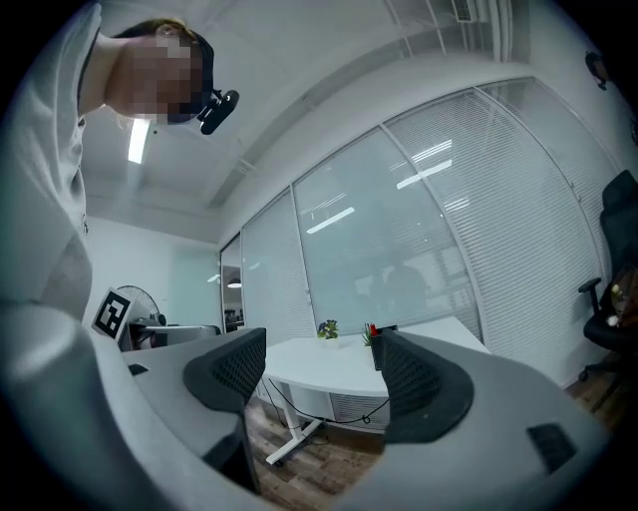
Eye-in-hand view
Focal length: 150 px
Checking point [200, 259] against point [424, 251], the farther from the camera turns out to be point [200, 259].
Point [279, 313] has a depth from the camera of 4.5 ft.
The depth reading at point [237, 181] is 8.2 ft.
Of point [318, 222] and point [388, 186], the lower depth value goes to point [388, 186].
